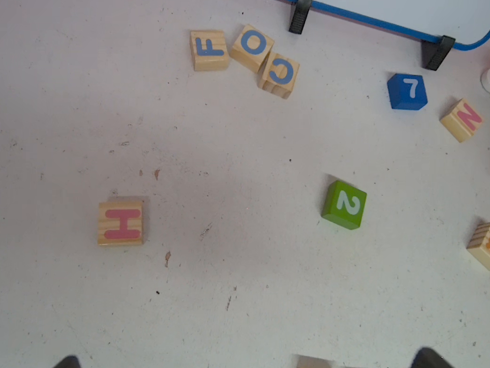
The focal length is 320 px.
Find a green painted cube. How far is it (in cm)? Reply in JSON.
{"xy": [344, 205], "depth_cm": 26.2}
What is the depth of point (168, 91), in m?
0.274
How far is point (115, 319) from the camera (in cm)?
22.4
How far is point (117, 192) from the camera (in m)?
0.246
